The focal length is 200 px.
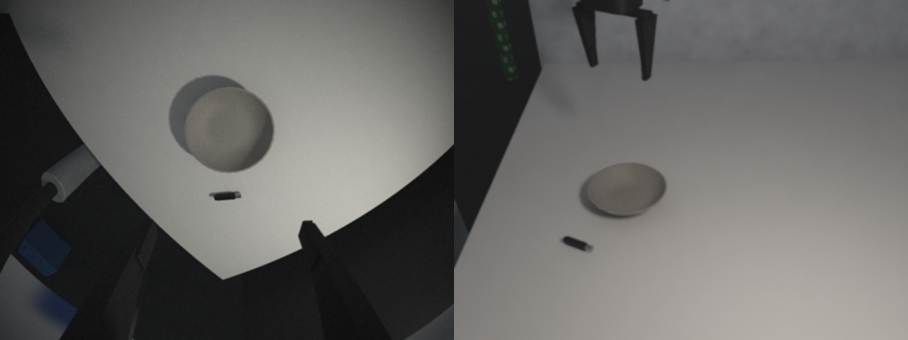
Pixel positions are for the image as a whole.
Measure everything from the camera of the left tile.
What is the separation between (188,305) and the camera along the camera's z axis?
1.986m

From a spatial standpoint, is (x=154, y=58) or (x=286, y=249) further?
(x=286, y=249)

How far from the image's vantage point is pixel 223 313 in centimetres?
208.5

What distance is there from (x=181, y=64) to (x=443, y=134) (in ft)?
2.230

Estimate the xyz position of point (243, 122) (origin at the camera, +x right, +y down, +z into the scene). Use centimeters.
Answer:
(2.7, -7.9, 33.2)

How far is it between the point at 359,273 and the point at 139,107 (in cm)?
67.2

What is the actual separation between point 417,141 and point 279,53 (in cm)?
40.8

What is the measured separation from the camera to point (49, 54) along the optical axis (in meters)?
0.254

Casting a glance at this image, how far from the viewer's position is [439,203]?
15.15 inches

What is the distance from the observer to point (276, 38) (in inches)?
10.59

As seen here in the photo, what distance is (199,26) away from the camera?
0.853 feet

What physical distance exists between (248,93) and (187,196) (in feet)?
0.768

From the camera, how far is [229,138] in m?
0.345

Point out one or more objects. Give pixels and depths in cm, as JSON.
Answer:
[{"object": "plug", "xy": [227, 196], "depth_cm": 39.0}, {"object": "bowl", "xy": [229, 129], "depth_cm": 33.8}]

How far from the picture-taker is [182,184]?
0.393 meters

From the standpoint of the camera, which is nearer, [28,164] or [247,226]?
[247,226]

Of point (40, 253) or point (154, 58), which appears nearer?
point (154, 58)

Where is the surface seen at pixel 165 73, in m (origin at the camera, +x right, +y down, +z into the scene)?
(-0.100, -0.157, 0.295)
